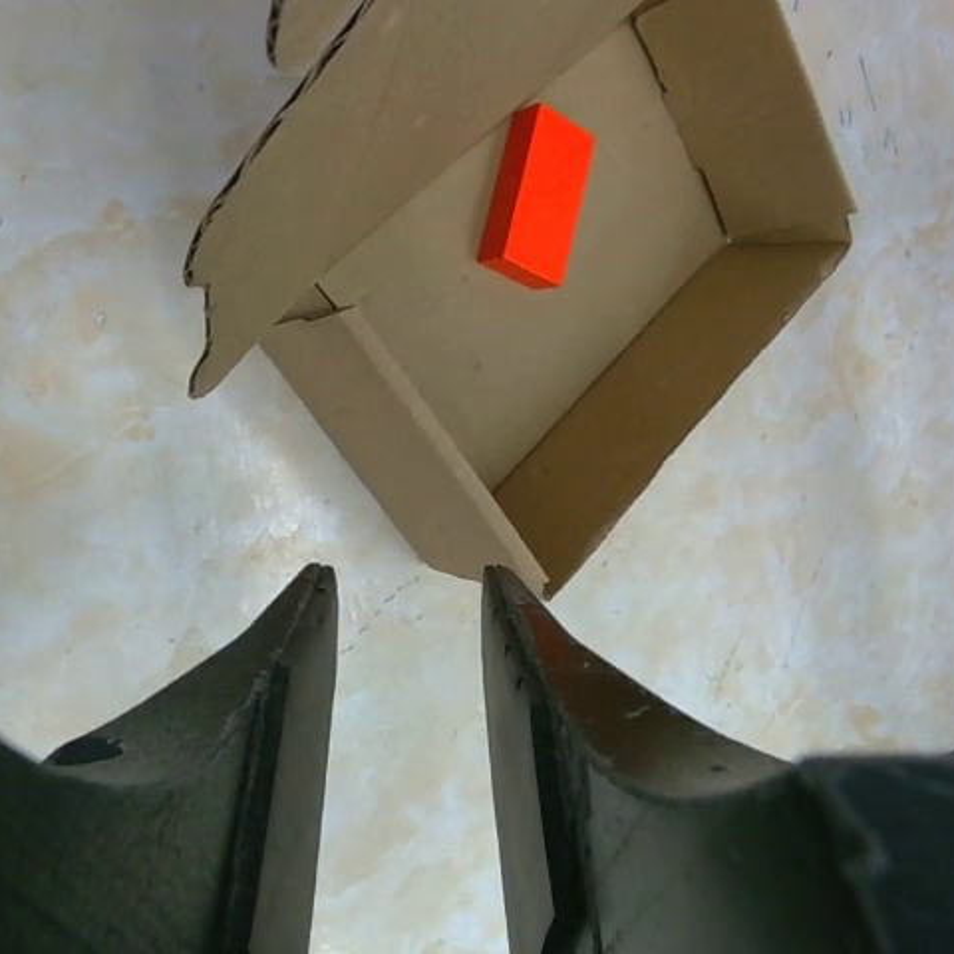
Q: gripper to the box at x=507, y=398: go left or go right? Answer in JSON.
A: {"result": "right"}
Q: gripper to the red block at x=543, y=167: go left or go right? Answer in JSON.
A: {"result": "right"}
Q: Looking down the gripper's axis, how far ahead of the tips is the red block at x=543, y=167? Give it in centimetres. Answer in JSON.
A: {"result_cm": 15.7}
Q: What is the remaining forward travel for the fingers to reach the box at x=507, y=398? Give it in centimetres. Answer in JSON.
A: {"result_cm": 11.5}
